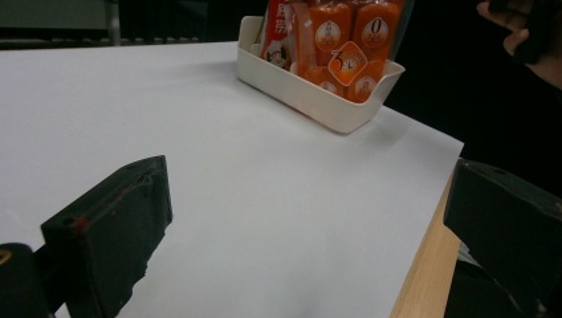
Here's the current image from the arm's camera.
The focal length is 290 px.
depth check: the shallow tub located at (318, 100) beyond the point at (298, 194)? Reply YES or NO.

YES

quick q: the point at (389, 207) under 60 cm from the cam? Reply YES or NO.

YES

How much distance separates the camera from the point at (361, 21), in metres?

~0.365 m

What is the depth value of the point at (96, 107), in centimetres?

~30.3 cm

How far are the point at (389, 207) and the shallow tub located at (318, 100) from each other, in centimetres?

~16.7 cm

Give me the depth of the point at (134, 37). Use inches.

~86.1 in

